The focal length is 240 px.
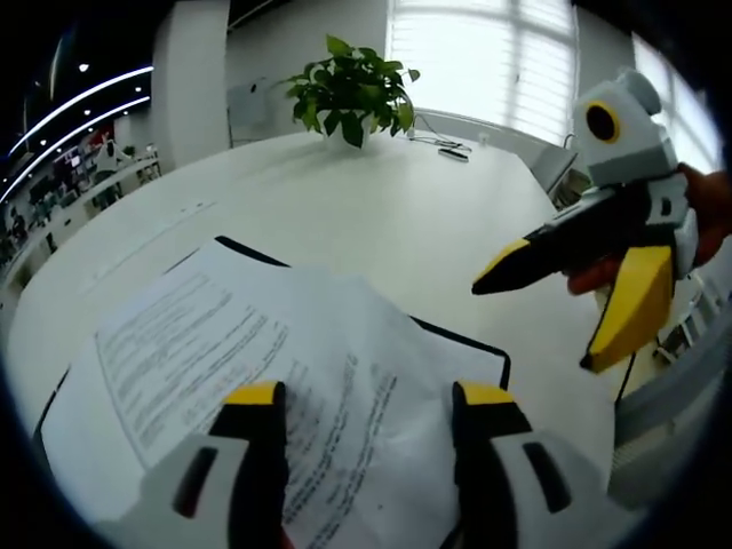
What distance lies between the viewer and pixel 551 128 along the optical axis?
4.432 feet

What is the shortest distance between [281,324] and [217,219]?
237mm

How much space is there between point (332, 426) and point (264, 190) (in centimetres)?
38.7

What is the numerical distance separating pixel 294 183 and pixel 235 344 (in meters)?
0.342

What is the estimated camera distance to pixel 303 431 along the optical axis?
9.8 centimetres

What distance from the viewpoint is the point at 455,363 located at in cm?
13.2

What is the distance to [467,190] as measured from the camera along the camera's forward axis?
1.393 ft

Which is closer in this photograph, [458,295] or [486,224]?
[458,295]

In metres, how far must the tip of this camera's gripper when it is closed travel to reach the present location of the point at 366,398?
0.008

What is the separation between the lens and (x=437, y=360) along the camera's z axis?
0.438 ft

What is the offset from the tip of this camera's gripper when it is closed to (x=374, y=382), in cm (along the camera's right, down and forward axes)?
(0.0, 0.1, 0.7)

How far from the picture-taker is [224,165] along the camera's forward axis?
1.884ft

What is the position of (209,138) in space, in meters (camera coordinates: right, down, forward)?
(-1.766, -1.505, 1.936)

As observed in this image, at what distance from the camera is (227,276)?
0.187 m

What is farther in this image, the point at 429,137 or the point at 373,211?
the point at 429,137

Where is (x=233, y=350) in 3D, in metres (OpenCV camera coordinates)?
(-0.086, 0.049, 0.131)

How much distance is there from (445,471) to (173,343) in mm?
188

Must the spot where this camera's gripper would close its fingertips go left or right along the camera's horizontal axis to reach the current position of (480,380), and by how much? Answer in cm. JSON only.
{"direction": "right", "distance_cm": 6.3}

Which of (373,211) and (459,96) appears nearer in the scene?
(373,211)

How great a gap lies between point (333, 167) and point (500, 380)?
0.501 m

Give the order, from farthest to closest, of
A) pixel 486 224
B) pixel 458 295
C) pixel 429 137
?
1. pixel 429 137
2. pixel 486 224
3. pixel 458 295

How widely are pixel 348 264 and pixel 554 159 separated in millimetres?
879

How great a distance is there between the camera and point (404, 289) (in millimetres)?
199

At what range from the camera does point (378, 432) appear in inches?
3.95

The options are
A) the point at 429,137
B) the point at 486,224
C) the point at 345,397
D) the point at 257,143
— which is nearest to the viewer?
the point at 345,397

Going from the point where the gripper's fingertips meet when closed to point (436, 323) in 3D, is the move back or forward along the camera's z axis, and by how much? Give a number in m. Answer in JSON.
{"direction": "forward", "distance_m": 0.056}

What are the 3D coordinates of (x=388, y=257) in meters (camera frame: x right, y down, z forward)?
(0.019, -0.016, 0.232)
